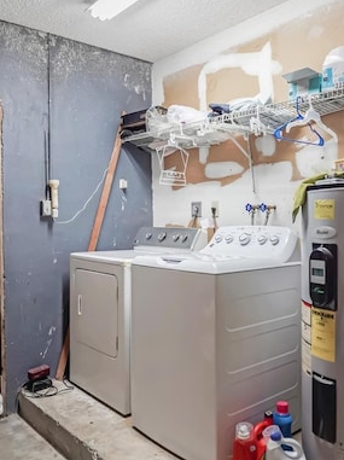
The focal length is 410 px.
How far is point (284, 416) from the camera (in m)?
1.90
